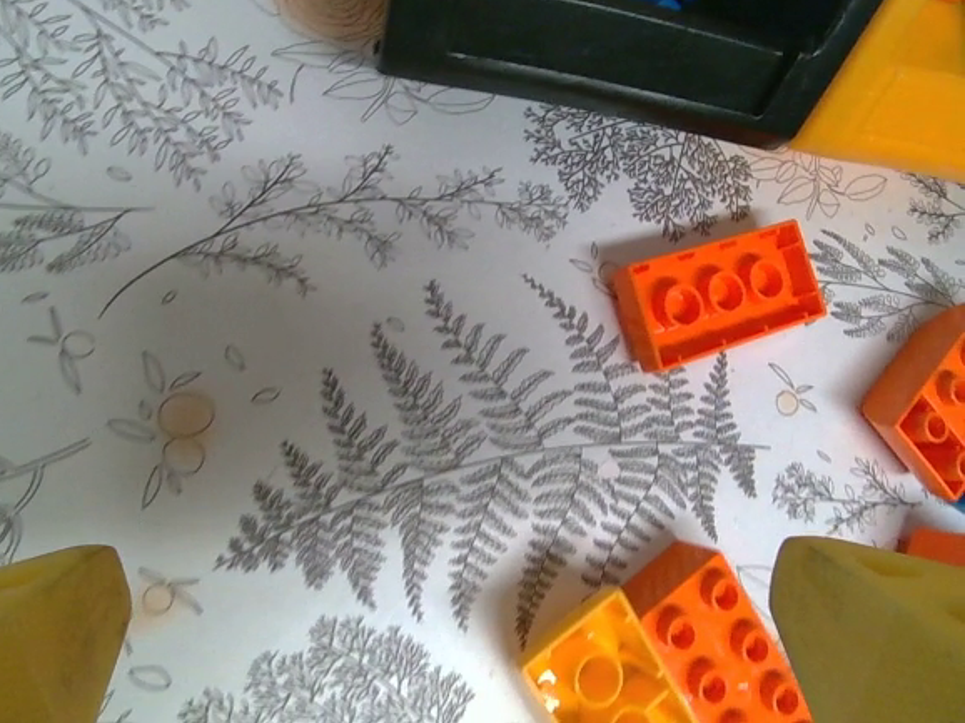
Say the red-orange brick at x=715, y=291 is blown rightward. Does it drift toward the edge or the middle of the image? Answer in JSON.
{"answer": "the edge"}
If the red-orange brick at x=715, y=291 gets towed away from the middle of the image, which side goes first, right or left? Answer in JSON.
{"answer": "right"}
In the camera view, is neither 'the gripper is right of the yellow brick at x=615, y=675' nor 'the yellow brick at x=615, y=675 is left of the gripper' false? Answer in JSON.
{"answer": "no"}
Nudging the yellow brick at x=615, y=675 sideways with fingers on its right side in the camera's view: toward the gripper or away from the gripper? Answer in JSON.
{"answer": "toward the gripper"}
